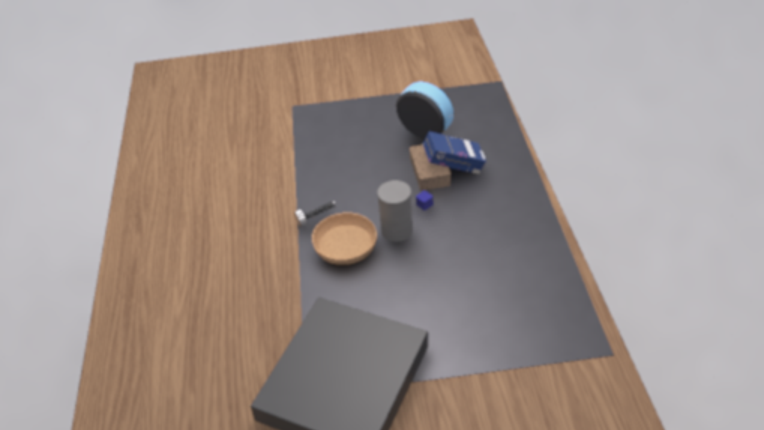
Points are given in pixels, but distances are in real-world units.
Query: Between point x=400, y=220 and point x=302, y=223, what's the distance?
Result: About 13.8 cm.
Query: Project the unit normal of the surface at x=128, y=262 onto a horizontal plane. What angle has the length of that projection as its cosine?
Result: About 90°.
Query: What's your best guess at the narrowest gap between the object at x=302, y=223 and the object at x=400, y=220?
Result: About 7.2 cm.
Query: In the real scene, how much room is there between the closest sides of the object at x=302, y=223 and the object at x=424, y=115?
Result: About 19.0 cm.
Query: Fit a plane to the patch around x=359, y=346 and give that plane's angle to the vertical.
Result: About 90°.
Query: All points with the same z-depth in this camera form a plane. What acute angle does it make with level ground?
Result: About 46°.
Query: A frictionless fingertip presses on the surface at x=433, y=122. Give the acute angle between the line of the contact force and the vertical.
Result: About 90°.
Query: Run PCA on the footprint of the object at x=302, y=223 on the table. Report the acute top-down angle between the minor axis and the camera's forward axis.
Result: About 30°.
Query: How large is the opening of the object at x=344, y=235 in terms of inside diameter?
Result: About 8.2 cm.
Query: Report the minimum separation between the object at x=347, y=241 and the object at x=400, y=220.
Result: About 0.9 cm.
